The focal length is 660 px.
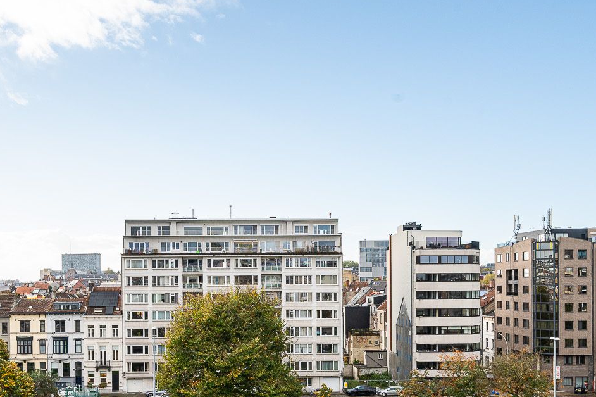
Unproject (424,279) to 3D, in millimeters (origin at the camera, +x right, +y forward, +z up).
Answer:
(15070, 80742, -10106)

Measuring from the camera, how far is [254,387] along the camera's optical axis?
170 ft

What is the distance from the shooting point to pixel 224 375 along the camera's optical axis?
5142 centimetres

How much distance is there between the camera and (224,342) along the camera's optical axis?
55.1m

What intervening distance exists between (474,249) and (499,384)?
2959 cm

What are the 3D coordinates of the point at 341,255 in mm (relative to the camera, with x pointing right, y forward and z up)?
(5036, 80462, -7194)

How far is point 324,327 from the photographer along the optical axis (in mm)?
79044

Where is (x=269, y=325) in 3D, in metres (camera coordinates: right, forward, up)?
(-2.64, 57.45, -11.33)

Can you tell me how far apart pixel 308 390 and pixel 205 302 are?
84.0 feet

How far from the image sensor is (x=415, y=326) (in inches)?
3141

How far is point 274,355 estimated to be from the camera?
5556 cm

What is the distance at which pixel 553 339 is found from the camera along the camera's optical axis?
64335mm

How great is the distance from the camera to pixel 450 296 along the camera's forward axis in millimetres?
80443

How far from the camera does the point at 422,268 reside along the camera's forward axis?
80945mm
